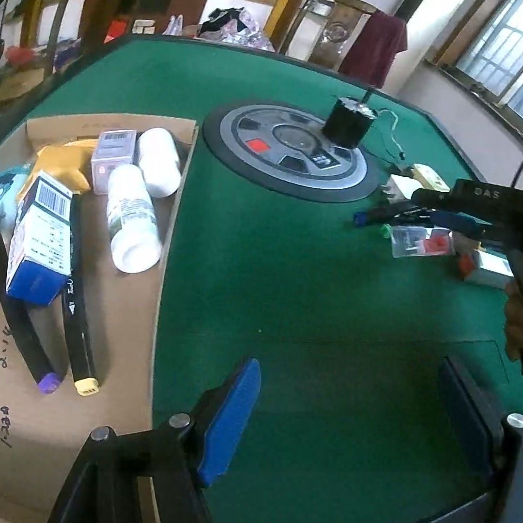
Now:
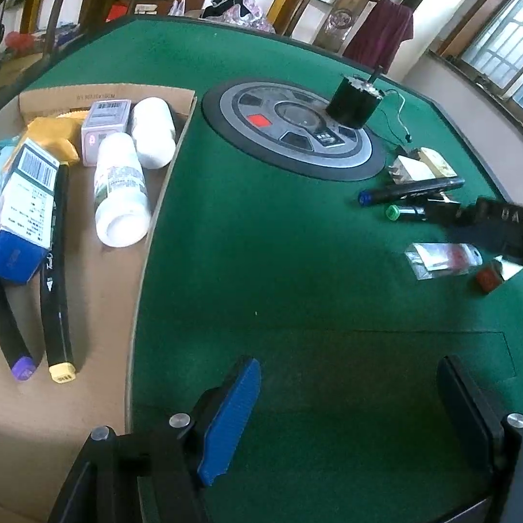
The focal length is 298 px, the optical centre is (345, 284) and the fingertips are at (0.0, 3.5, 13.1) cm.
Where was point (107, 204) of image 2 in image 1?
[121, 234]
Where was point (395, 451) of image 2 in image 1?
[391, 452]
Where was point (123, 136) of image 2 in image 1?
[131, 167]
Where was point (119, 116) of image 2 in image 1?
[126, 148]
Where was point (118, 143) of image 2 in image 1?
[128, 175]
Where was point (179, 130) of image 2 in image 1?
[184, 159]
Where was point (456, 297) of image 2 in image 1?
[450, 310]
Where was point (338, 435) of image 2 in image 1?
[337, 437]
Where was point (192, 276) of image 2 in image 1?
[202, 296]
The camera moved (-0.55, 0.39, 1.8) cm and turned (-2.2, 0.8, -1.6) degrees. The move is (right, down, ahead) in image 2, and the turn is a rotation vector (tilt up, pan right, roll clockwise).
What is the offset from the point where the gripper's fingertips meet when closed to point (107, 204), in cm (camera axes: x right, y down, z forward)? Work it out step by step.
Same point in image 1: (121, 234)
Lens distortion: too large to triangulate
Depth ≈ 11.3 cm
Right of the camera ≈ -12.3 cm
Down from the camera ≈ -4.2 cm
Offset = (right, down, depth) - fingertips = (-12.3, -4.2, 11.3) - (0.0, 3.5, 13.1) = (-12.3, -7.7, -1.8) cm
Between the fingers? no
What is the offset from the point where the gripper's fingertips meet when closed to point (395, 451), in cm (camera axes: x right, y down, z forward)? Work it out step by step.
Same point in image 1: (391, 452)
Lens distortion: noticeable, but triangulation still works here
Without the rotation = (391, 452) rotated by (2.2, -0.8, 1.6) degrees = (381, 438)
Parallax in x = 381 - 395 = -14 px
Pixels from centre = 381 - 345 = 36 px
Depth = (focal length * move right - pixels from centre * move ahead) / parallax = (298 * (-0.55) - 36 * 1.8) / (-14) = (-163.9 - 64.8) / (-14) = -228.7 / (-14) = 16.3 cm
Right of the camera ≈ 3.1 cm
Down from the camera ≈ 10.3 cm
Offset = (right, down, depth) - fingertips = (3.1, 10.3, 16.3) - (0.0, 3.5, 13.1) = (3.1, 6.8, 3.2) cm
Between the fingers? no
